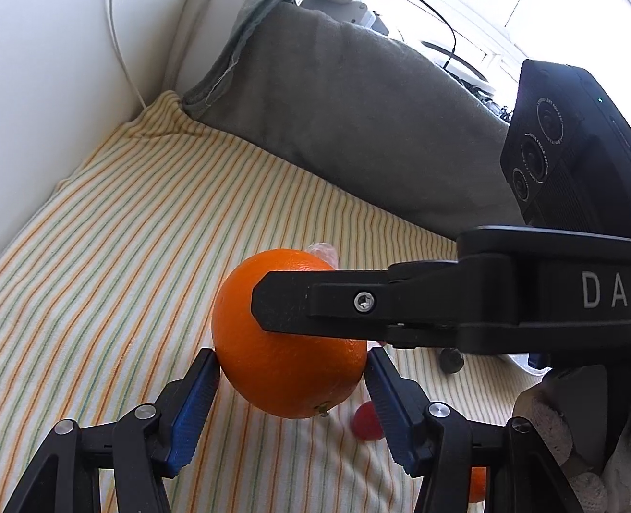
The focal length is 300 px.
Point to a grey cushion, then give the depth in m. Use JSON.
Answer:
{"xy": [346, 116], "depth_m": 0.300}

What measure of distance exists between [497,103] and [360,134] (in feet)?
1.052

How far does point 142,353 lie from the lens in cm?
12.9

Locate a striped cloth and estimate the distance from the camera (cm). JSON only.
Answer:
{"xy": [106, 294], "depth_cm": 14.1}

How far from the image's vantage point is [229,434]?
121 mm

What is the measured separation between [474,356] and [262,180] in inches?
11.12

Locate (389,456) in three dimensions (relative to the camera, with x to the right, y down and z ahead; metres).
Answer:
(0.048, 0.121, 0.147)

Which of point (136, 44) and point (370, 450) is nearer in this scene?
point (370, 450)

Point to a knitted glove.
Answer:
(553, 428)

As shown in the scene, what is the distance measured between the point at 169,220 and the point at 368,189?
0.792 ft

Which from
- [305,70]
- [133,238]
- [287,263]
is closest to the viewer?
[287,263]

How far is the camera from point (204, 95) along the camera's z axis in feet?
0.858

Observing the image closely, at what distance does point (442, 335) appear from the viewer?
0.065 meters

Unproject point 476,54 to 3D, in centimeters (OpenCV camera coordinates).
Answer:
(62.6, -77.6, 80.2)

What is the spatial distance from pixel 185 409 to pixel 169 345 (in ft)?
0.266

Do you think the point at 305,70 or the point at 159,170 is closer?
the point at 159,170

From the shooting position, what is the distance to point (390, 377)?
0.298 ft

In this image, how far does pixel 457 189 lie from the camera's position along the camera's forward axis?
34.2 centimetres

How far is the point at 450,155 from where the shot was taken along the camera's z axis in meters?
0.312

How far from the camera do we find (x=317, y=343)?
3.75 inches
